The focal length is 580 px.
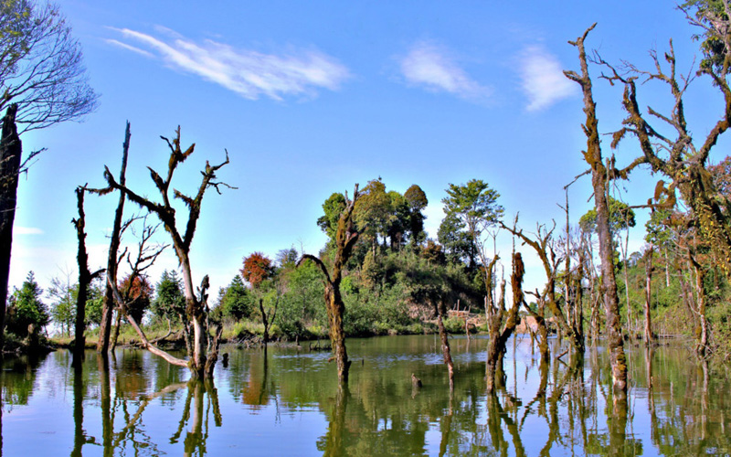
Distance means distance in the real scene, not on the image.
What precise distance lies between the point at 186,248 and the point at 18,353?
44.2 ft

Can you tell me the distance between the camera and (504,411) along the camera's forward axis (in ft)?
42.2

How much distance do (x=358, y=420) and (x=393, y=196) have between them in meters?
54.6

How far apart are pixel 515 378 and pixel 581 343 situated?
6.67m

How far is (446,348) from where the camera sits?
1595 centimetres

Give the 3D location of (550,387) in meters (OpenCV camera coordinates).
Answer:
(5.33, 4.57, 16.75)

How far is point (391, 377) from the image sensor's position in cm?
1880

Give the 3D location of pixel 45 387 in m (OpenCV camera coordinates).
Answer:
(-8.62, 4.26, 15.65)

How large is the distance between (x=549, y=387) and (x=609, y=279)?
15.1ft

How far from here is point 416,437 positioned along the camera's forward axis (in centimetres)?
1049

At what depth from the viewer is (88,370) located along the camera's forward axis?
19.4m

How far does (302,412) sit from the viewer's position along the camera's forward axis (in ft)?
42.2

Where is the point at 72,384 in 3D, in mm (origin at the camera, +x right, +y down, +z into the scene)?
(-8166, 4344, 16219)

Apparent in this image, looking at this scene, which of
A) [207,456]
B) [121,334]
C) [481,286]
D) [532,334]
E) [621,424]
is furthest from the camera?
[481,286]

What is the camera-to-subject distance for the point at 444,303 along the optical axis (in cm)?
5900

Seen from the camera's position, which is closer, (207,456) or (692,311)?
(207,456)

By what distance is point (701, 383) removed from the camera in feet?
53.9

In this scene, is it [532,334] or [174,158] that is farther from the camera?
[532,334]

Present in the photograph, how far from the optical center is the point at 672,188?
16.2 metres

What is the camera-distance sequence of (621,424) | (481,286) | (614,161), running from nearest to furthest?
1. (621,424)
2. (614,161)
3. (481,286)

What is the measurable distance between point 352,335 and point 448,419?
3167cm

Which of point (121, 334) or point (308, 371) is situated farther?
point (121, 334)

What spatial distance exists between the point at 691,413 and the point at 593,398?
2.61 meters
